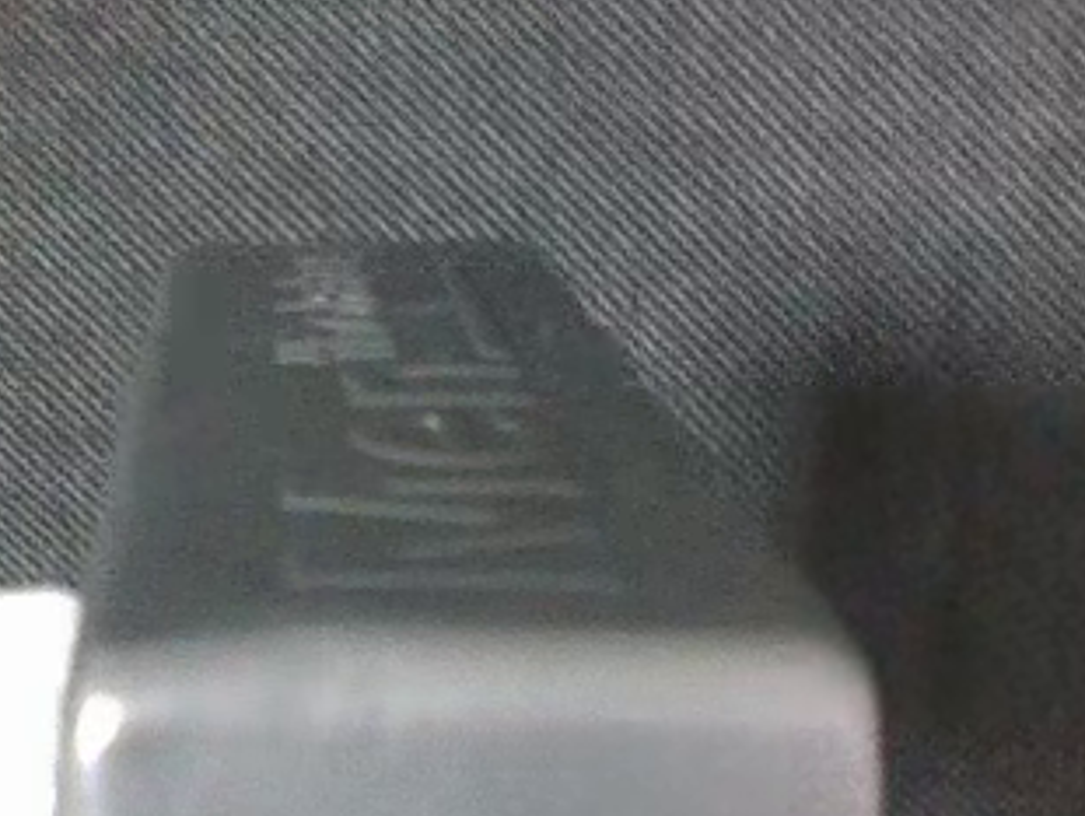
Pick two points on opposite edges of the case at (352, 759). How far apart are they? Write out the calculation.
Actual size ≈ 3.6 cm
Edges: (61, 759), (876, 759)
Size in pixels = 876 - 61 = 815 px
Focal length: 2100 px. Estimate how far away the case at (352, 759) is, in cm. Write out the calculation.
Distance from the camera = focal length · actual size / size in pixels = 2100 · 3.6 / 815 = 9.3 cm
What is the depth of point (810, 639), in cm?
9.7
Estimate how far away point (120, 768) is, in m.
0.09
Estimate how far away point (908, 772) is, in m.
0.29
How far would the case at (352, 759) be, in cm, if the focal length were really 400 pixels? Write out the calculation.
Distance from the camera = focal length · actual size / size in pixels = 400 · 3.6 / 815 = 1.8 cm
